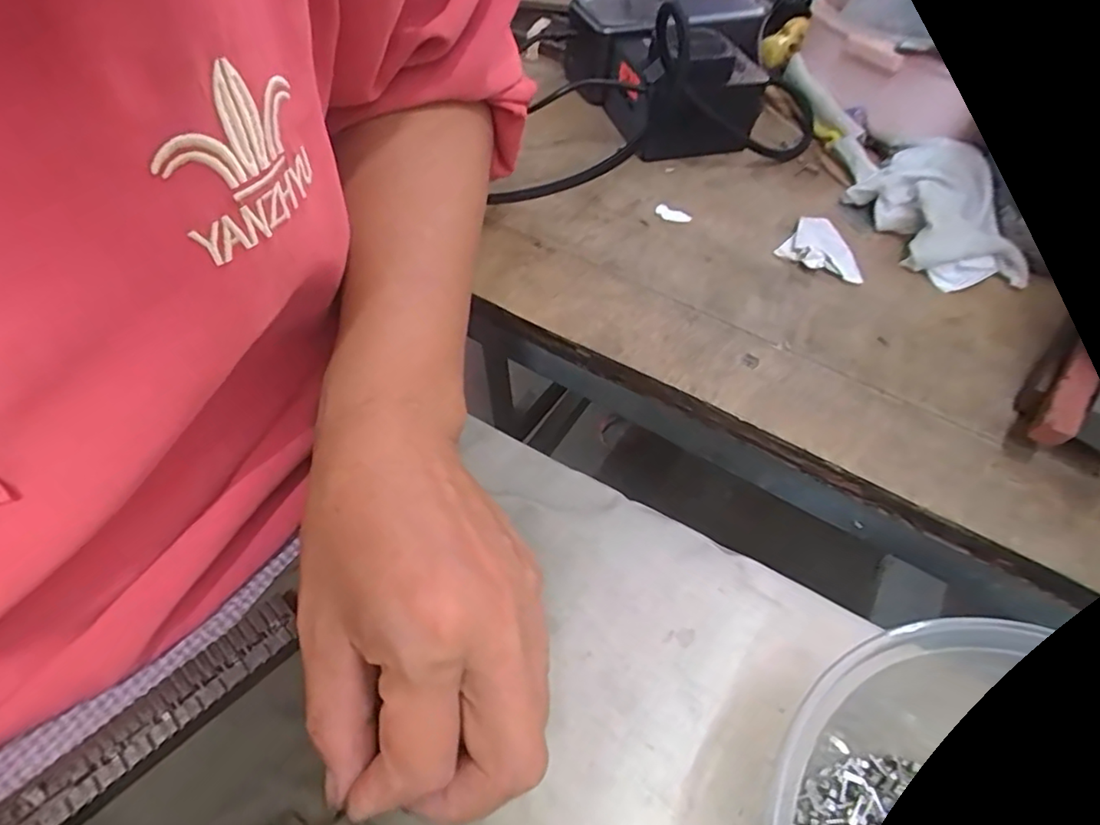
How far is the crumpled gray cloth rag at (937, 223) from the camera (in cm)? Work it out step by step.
Edge pixels: (843, 193), (1027, 285)
Physical size ≈ 11.1 cm
Size in the image = √((1027 − 843)² + (285 − 193)²) = 206 px
Focal length ≈ 610 px
Distance from the camera = focal length × physical size / size in the image = 610 × 11.1 / 206 = 32.9 cm
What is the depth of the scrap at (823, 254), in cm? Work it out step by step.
Edge pixels: (776, 248), (864, 282)
Physical size ≈ 5.1 cm
Size in the image = √((864 − 776)² + (282 − 248)²) = 94 px
Distance from the camera = focal length × physical size / size in the image = 610 × 5.1 / 94 = 33.1 cm
